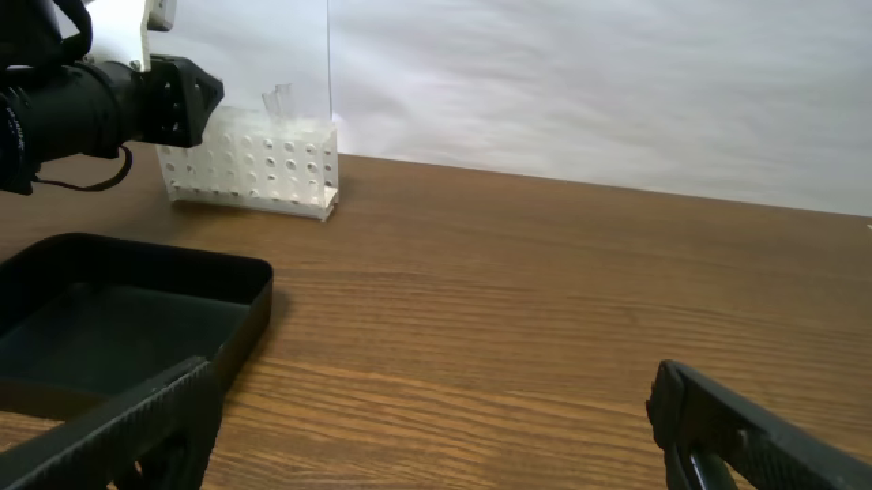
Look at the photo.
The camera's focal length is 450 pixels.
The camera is 26 cm above the tabletop.
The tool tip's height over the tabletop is 18 cm.
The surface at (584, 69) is 15 cm above the tabletop.
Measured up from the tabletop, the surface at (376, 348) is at 0 cm.
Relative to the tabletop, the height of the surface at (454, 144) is 3 cm.
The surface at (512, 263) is 0 cm above the tabletop.
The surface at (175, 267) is 3 cm above the tabletop.
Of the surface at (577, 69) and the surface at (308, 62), the surface at (308, 62) is lower.
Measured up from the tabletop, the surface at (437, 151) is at 2 cm.
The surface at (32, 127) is 15 cm above the tabletop.
